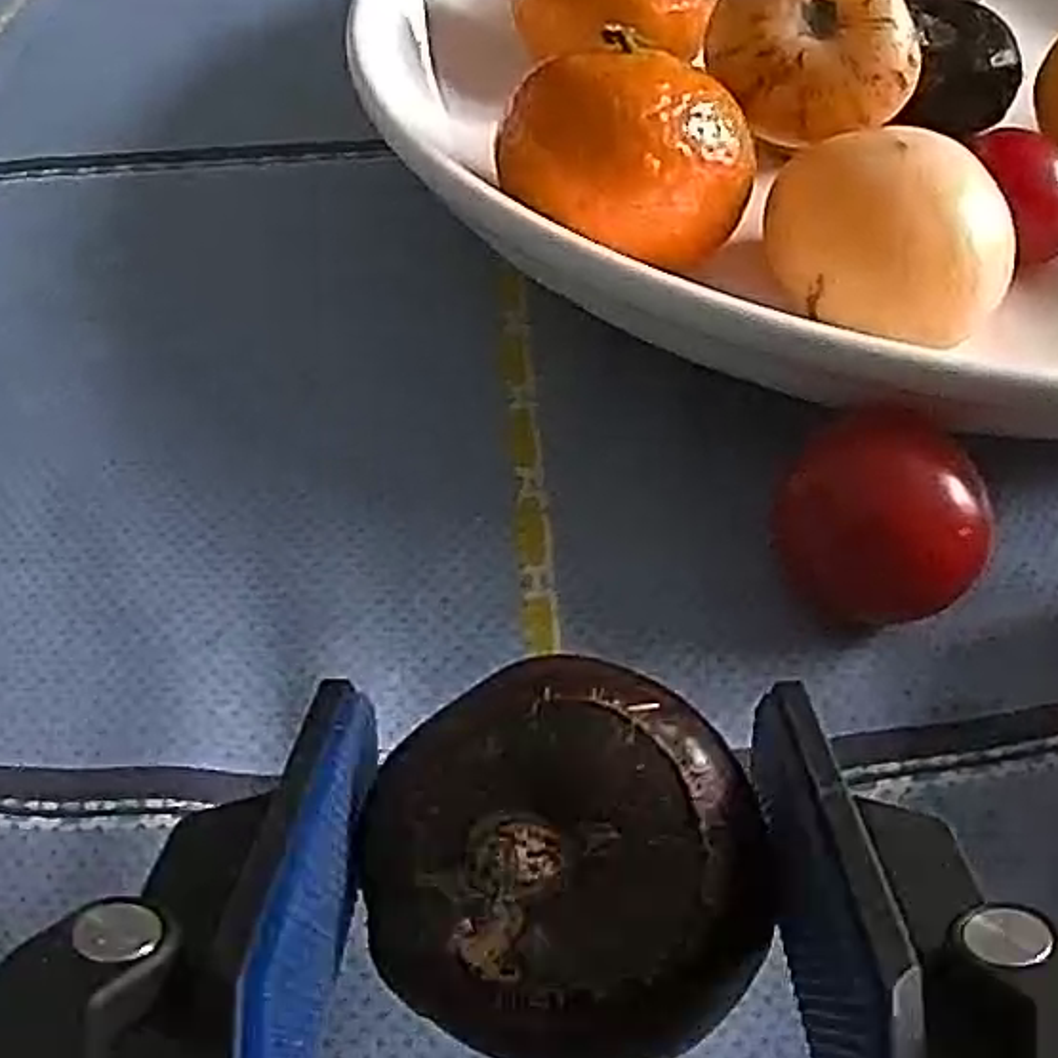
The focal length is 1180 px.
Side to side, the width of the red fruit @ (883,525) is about 3.2 cm.
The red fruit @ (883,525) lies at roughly 16.1 cm from the camera.
